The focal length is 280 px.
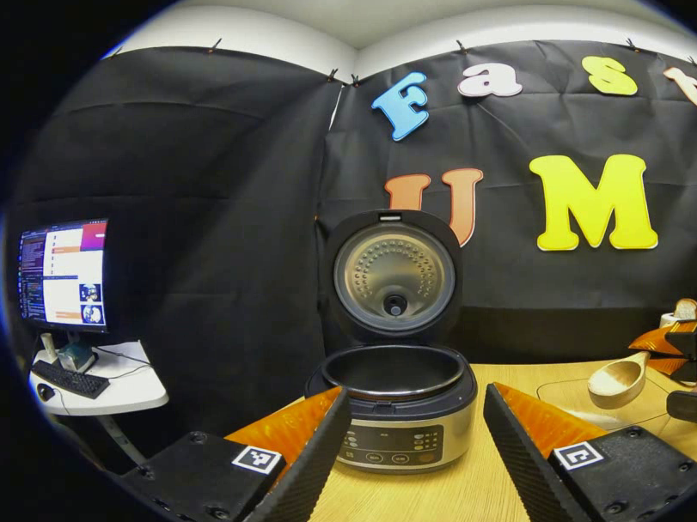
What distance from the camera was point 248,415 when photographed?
77.8 cm

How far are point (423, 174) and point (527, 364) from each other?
2.402 ft

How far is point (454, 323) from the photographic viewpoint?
0.420 meters

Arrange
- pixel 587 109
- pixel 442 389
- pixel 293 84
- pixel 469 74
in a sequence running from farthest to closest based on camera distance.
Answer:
pixel 293 84 > pixel 469 74 > pixel 587 109 > pixel 442 389

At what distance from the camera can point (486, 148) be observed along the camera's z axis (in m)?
0.672

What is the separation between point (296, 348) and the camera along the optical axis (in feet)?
2.981

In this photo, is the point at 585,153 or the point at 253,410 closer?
the point at 585,153

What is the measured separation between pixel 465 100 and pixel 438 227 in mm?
705

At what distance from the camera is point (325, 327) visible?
3.137 feet

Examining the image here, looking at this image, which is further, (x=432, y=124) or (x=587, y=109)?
(x=432, y=124)

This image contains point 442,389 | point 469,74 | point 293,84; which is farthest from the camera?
point 293,84

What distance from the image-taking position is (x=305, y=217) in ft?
3.234

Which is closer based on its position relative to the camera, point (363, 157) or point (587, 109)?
point (587, 109)

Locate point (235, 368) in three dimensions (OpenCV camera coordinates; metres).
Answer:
(-0.399, 0.386, 0.794)

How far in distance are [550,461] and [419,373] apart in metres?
0.361

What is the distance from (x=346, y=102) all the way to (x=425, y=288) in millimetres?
1096

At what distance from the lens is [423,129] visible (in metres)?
0.828

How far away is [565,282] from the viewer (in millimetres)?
506

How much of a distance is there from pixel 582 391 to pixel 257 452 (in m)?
0.615

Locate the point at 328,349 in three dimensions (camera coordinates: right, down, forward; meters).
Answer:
(-0.084, 0.361, 0.946)

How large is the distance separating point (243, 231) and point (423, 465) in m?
0.862

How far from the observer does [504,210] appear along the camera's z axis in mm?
630

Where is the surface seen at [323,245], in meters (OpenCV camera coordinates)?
(-0.091, -0.064, 0.975)
